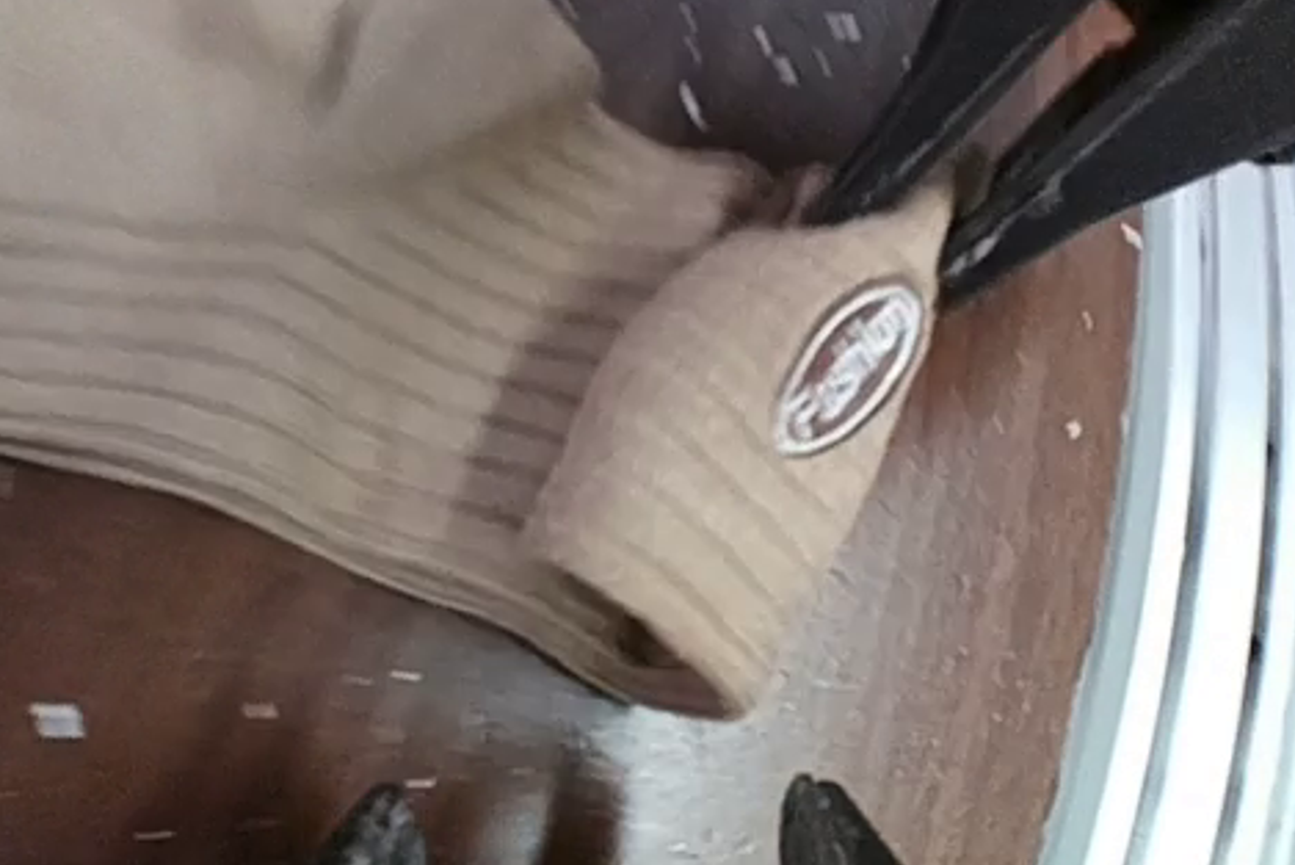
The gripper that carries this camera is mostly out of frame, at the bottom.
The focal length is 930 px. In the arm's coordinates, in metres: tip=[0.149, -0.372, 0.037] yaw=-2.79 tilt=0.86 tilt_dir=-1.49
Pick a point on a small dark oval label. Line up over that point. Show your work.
Small dark oval label: pixel (854, 363)
Going straight down, the gripper lands at: (545, 800)
Offset right in the picture ≈ 0.029 m
Offset up in the picture ≈ 0.052 m
Picture right, in the arm's axes = (cos(yaw), sin(yaw)) = (cos(-2.79), sin(-2.79)) = (-0.939, -0.344)
Picture up, in the arm's axes = (-sin(yaw), cos(yaw)) = (0.344, -0.939)
Move = offset right × picture right + offset up × picture up = 0.029 × (-0.939, -0.344) + 0.052 × (0.344, -0.939) = (-0.009, -0.059) m
Goal = tip + move = (0.149, -0.372) + (-0.009, -0.059) = (0.140, -0.431) m
Distance to move = √((-0.009)² + (-0.059)²) = 0.060 m
Lined up before moving (within 0.02 m)? 0.060 ≥ 0.02, so no
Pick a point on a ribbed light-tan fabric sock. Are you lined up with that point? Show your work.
Ribbed light-tan fabric sock: pixel (241, 239)
Going straight down, the gripper lands at: (545, 800)
Offset right in the picture ≈ -0.048 m
Offset up in the picture ≈ 0.075 m
Picture right, in the arm's axes = (cos(yaw), sin(yaw)) = (cos(-2.79), sin(-2.79)) = (-0.939, -0.344)
Picture up, in the arm's axes = (-sin(yaw), cos(yaw)) = (0.344, -0.939)
Move = offset right × picture right + offset up × picture up = -0.048 × (-0.939, -0.344) + 0.075 × (0.344, -0.939) = (0.071, -0.054) m
Goal = tip + move = (0.149, -0.372) + (0.071, -0.054) = (0.220, -0.426) m
Distance to move = √(0.071² + (-0.054)²) = 0.089 m
Lined up (within 0.02 m)? 0.089 ≥ 0.02, so no
